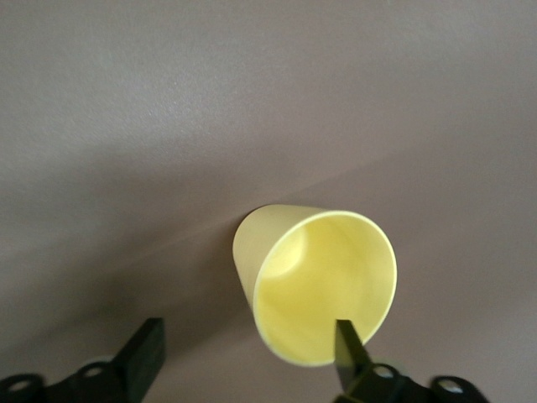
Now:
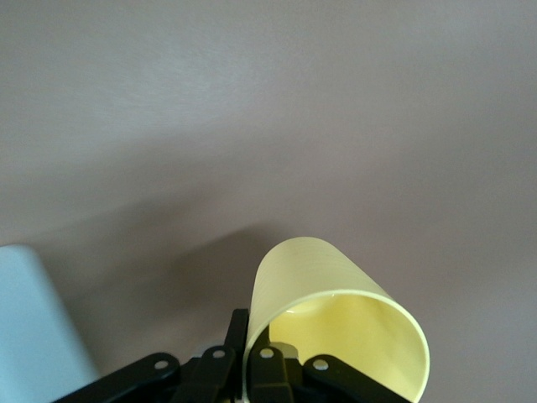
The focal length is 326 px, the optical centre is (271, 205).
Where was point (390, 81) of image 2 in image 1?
[382, 79]
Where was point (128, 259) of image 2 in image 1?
[53, 313]
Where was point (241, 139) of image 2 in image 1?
[199, 153]
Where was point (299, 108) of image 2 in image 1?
[273, 113]
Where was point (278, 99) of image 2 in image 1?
[244, 102]
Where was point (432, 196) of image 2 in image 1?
[436, 214]
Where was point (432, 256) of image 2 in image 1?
[438, 283]
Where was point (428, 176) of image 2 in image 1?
[430, 190]
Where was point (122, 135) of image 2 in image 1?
[35, 152]
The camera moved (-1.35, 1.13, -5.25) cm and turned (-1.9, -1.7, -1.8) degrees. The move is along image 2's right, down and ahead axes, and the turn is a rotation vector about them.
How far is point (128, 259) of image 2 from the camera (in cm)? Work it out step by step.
Match in image 1: (53, 313)
Lens distortion: small
With the camera's turn undone = (53, 313) rotated by (1.9, 1.7, 1.8) degrees = (66, 293)
Parallax in x = 66 - 128 = -62 px
Pixels from centre = 66 - 271 = -205 px
Depth = (focal length * move right - pixels from centre * move ahead) / parallax = (326 * (-1.35) - (-205) * (-5.25)) / (-62) = (-440.1 - 1076.25) / (-62) = -1516.35 / (-62) = 24.5 cm
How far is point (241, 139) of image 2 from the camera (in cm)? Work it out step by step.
Match in image 1: (199, 153)
Lens distortion: small
With the camera's turn undone = (199, 153) rotated by (1.9, 1.7, 1.8) degrees = (211, 140)
Parallax in x = 211 - 241 = -30 px
Pixels from centre = 211 - 271 = -60 px
Depth = (focal length * move right - pixels from centre * move ahead) / parallax = (326 * (-1.35) - (-60) * (-5.25)) / (-30) = (-440.1 - 315) / (-30) = -755.1 / (-30) = 25.2 cm
